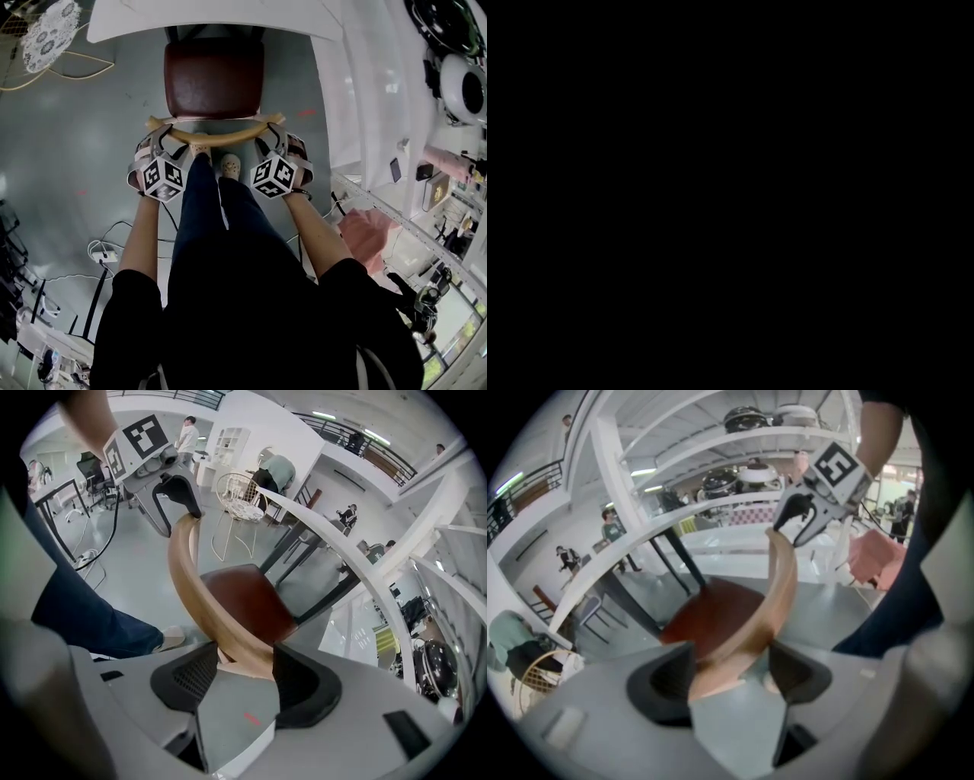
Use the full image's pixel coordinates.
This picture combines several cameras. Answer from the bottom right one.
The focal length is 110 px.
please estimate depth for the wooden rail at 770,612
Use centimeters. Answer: 10 centimeters
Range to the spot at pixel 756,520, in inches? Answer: 65 inches
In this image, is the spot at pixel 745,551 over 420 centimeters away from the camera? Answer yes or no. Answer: No
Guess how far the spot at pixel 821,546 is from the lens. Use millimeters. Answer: 725 millimeters
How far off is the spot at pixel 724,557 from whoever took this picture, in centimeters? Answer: 178 centimeters
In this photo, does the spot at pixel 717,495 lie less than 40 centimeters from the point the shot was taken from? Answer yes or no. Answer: No
